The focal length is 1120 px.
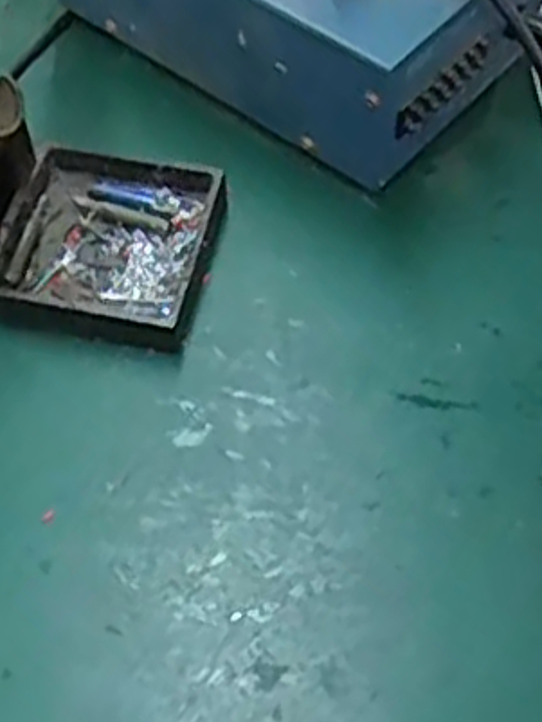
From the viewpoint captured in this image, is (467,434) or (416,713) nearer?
(416,713)

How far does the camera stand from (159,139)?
46.6 cm

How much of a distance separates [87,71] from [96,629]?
258mm

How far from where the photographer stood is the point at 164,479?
0.37 meters

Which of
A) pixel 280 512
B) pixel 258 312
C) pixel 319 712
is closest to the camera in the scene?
pixel 319 712

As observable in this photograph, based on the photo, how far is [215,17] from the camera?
433 millimetres

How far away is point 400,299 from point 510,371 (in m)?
0.05

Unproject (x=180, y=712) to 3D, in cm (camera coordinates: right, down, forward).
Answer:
(-2.6, 10.0, 33.2)

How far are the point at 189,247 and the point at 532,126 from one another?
0.16m

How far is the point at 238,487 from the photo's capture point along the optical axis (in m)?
0.37

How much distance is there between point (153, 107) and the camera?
479 mm

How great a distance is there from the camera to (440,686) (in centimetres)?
33.8

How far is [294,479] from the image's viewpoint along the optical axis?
0.38 metres

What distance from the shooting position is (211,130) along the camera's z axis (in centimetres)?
46.9

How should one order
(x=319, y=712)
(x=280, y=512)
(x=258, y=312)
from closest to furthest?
(x=319, y=712) < (x=280, y=512) < (x=258, y=312)

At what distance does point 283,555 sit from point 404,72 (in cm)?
17.9

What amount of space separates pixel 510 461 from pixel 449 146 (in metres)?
0.15

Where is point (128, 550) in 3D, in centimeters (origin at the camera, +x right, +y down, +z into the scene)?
(-4.5, 5.9, 35.9)

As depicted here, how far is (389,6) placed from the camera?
1.332 ft

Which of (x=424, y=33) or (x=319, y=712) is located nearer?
(x=319, y=712)

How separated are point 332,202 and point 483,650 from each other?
18.4 cm

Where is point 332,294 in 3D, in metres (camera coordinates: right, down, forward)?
(0.023, -0.025, 0.420)
